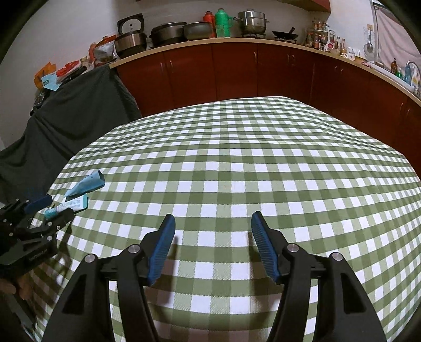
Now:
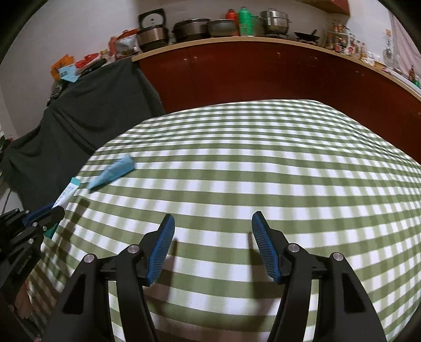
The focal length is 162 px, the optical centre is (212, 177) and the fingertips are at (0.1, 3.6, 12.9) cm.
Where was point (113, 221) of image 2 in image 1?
[105, 227]
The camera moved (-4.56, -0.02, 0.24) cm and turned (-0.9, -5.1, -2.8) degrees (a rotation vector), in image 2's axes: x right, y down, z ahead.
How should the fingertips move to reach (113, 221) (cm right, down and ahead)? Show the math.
In image 1: (105, 227)
Lens distortion: too large to triangulate
Depth by eye ≈ 14.8 cm
Right of the camera ≈ -10.8 cm
Down from the camera ≈ 4.8 cm
From the fingertips = (right, down, depth) - fingertips = (-10.8, 4.8, 14.8) - (0.1, 3.6, 12.9) = (-10.9, 1.2, 1.9) cm
Between the fingers? no
